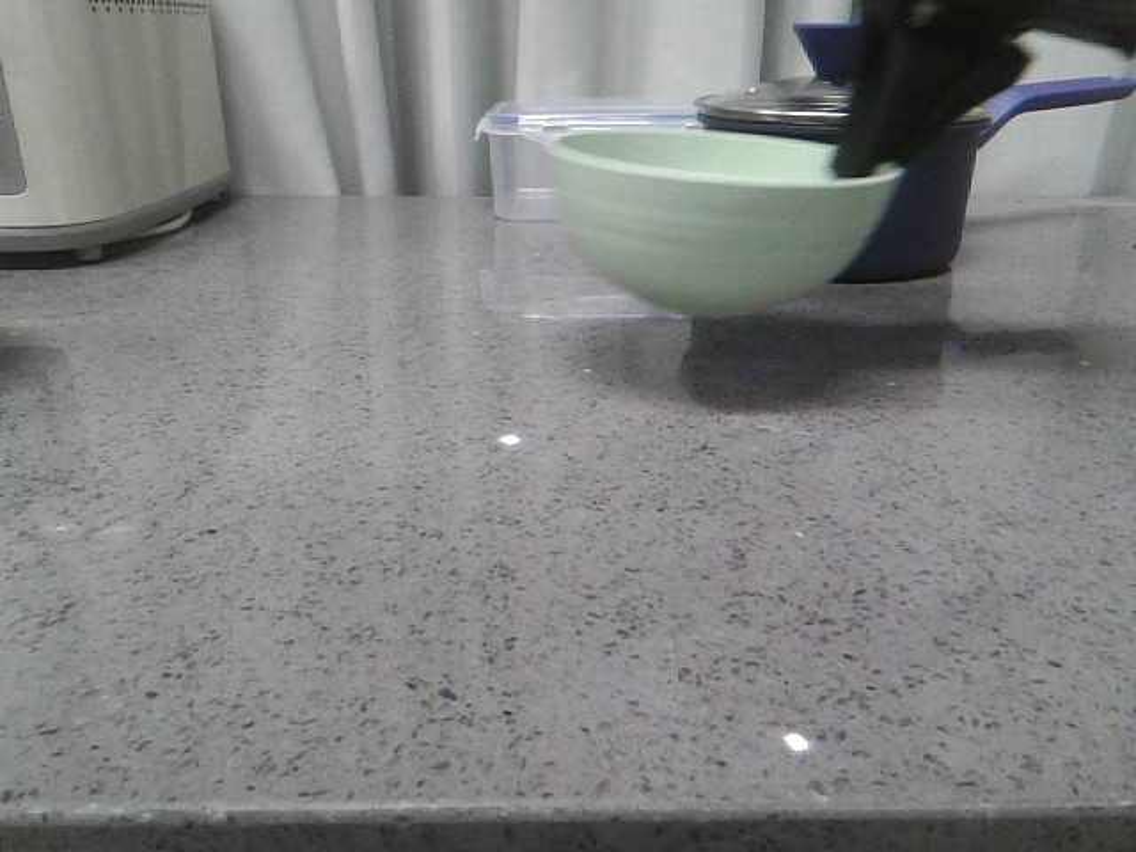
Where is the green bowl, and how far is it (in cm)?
(739, 224), 28.4 cm
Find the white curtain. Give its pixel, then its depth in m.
(327, 98), 0.788 m
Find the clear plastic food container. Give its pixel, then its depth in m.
(515, 132), 0.616 m
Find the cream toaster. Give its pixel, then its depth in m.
(114, 130), 0.519 m
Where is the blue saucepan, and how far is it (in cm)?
(929, 228), 49.1 cm
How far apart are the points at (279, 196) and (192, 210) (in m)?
0.132
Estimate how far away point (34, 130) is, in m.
0.484
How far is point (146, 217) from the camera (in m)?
0.558
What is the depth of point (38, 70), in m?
0.475
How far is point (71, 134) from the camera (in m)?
0.495
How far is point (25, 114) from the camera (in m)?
0.481
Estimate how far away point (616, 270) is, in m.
0.293
